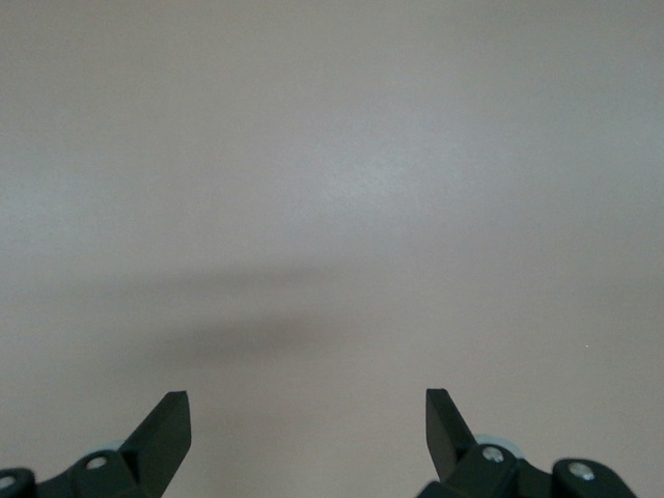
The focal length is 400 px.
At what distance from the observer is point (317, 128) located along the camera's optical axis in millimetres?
551

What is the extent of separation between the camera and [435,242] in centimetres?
57.1

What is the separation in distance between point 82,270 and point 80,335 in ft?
0.311

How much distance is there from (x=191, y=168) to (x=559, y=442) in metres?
0.679

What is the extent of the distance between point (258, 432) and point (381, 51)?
1.866 feet

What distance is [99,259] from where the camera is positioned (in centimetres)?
55.9

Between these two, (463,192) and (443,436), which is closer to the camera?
(443,436)

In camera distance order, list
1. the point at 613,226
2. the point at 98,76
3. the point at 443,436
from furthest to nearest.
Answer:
the point at 613,226
the point at 98,76
the point at 443,436

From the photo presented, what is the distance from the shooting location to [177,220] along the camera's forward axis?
1.829ft

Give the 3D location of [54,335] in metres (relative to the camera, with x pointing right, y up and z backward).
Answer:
(-0.400, -0.121, -0.567)

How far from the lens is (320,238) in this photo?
22.28 inches

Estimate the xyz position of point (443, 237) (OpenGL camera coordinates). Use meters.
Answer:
(0.155, 0.019, -0.571)

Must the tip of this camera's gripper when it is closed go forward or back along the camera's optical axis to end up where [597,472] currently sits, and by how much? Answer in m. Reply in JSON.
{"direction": "back", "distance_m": 0.071}

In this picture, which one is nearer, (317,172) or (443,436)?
(443,436)

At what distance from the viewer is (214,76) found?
1.772 feet

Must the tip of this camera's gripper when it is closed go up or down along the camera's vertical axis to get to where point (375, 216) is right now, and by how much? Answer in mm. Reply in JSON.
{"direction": "up", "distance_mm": 108}

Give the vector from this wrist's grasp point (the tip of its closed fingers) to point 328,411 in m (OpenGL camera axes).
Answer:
(0.002, -0.177, -0.426)

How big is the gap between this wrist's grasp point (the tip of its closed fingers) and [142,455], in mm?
66

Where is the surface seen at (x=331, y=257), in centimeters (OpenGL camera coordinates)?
(-0.4, -1.0, -56.9)

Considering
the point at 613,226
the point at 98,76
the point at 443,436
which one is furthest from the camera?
the point at 613,226

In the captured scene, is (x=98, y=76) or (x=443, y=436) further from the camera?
(x=98, y=76)

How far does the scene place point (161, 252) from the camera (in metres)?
0.561

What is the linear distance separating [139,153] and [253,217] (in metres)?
0.178

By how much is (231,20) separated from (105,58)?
0.178 m

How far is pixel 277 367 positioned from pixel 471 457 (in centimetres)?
50.5

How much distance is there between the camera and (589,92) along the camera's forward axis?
1.826ft

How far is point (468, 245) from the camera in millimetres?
573
